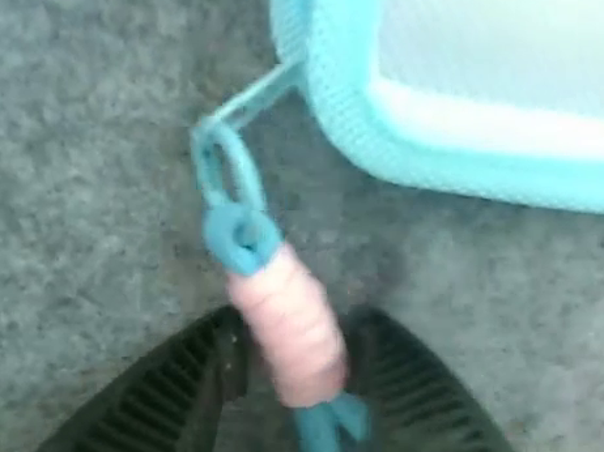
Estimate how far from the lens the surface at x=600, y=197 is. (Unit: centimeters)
About 11 cm from the camera.
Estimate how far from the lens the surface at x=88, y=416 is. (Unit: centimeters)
About 9 cm from the camera.
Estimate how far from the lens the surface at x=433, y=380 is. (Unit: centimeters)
About 10 cm from the camera.
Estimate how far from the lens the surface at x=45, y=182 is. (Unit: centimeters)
About 10 cm from the camera.
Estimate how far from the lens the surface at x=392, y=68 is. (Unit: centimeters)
About 10 cm from the camera.
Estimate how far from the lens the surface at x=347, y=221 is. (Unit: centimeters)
About 11 cm from the camera.
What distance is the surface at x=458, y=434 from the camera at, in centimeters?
I'd estimate 9 cm.
